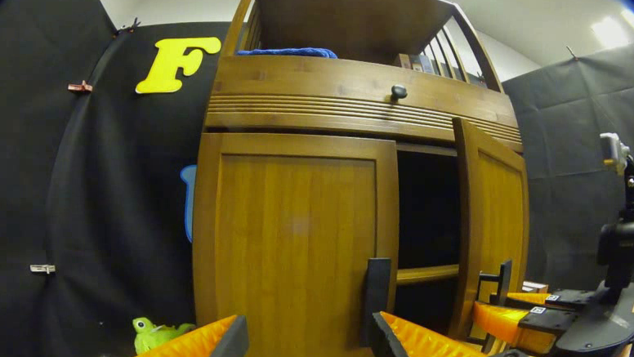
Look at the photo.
[INFO] point (404,99) depth value: 15.4 inches
[INFO] camera-to-green frog toy at (157,333) distance: 13.3 inches
[INFO] viewer distance to the small knob at (399,91): 14.6 inches
[INFO] farther of the wooden shoe cabinet at (291,256) and point (435,83): Point (435,83)
[INFO] closest to lens, point (183,115) or the dark upright handle at (377,299): The dark upright handle at (377,299)
[INFO] point (149,95) depth estimate: 28.6 inches
